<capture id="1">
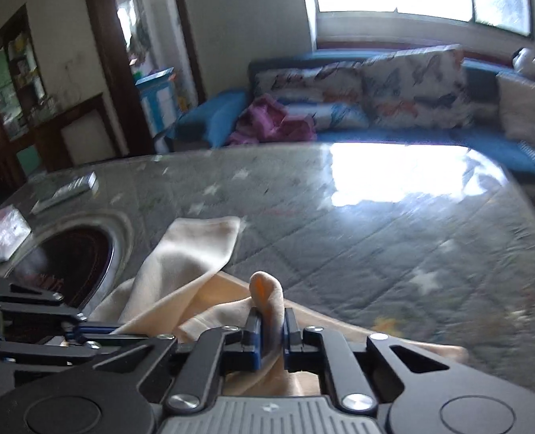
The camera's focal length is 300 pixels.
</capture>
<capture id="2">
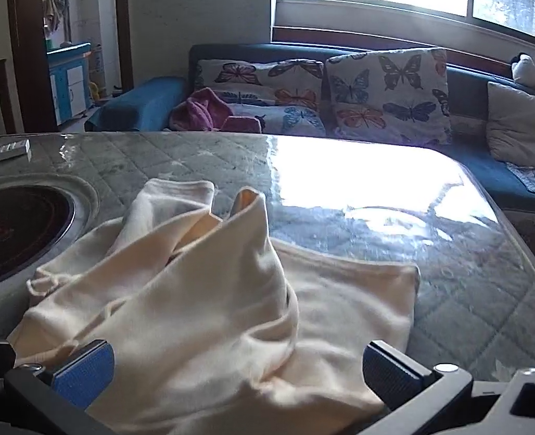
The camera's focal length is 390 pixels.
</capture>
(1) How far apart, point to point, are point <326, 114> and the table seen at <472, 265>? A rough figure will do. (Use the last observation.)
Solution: Straight line: 1.5 m.
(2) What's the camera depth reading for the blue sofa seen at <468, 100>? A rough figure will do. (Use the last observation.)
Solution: 1.7 m, roughly.
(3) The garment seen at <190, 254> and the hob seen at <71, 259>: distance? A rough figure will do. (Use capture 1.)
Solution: ~0.2 m
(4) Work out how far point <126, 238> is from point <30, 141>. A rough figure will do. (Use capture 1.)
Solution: Roughly 2.1 m in a straight line.
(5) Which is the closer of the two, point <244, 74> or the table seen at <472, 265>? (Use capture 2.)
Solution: The table seen at <472, 265> is closer.
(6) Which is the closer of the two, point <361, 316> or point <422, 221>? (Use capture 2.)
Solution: Closer: point <361, 316>
